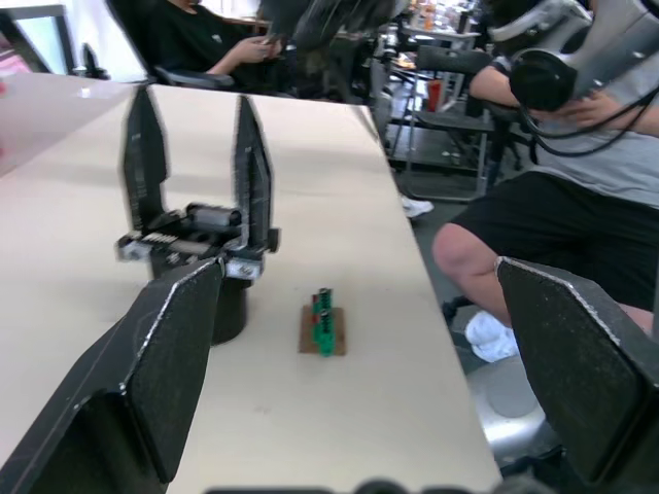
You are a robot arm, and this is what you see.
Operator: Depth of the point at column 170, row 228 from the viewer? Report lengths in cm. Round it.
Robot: Relative to the camera, the point at column 170, row 228 sits at a depth of 23cm.
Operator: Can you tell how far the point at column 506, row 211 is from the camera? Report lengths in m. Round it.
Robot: The point at column 506, row 211 appears at a camera distance of 0.92m.
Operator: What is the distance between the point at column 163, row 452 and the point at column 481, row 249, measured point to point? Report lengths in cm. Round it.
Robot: The segment joining the point at column 163, row 452 and the point at column 481, row 249 has a length of 92cm.
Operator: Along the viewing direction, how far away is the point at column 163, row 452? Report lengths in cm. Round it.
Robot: Along the camera's viewing axis, the point at column 163, row 452 is 7cm out.
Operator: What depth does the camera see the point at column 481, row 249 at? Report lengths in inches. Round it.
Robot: The point at column 481, row 249 sits 36in from the camera.
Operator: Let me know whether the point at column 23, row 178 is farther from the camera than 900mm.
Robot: no
